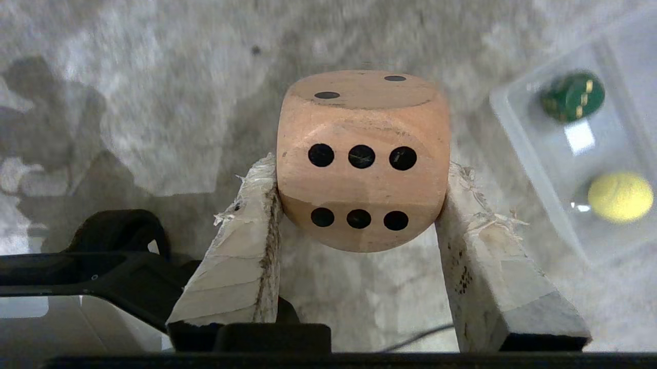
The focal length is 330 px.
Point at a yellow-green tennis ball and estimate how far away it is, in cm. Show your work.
Location: (619, 197)
Edges: (616, 173), (625, 223)
Size in pixels = sqrt((625 - 616)**2 + (223 - 173)**2) = 51 px
Real size ~ 6.8 cm
Distance from the camera = focal length * real size / size in pixels = 330 * 6.8 / 51 = 44.0 cm
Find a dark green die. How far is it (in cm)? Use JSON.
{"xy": [572, 96], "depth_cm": 39.2}
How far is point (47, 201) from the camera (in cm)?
53.6
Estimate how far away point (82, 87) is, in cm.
48.3
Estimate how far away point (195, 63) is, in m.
0.459
